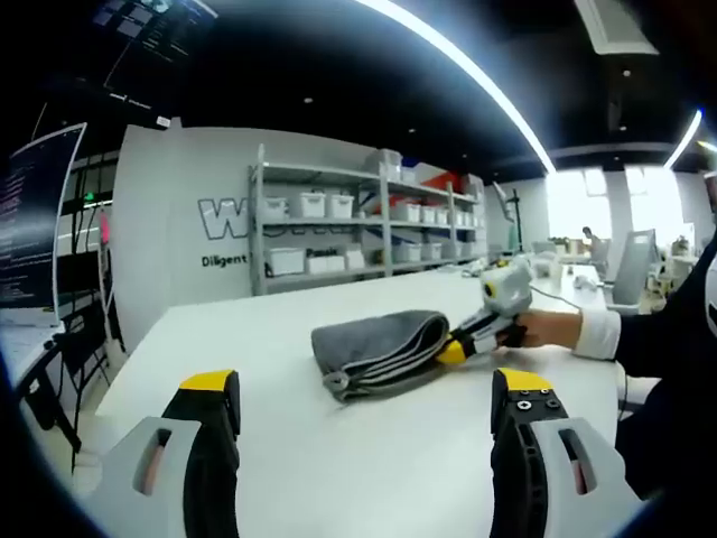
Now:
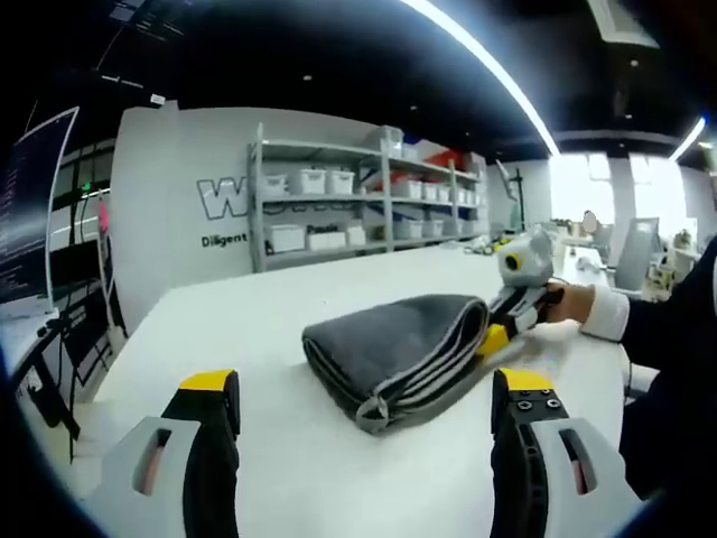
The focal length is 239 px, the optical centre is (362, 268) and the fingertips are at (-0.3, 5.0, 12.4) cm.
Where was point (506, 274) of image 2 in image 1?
[486, 299]
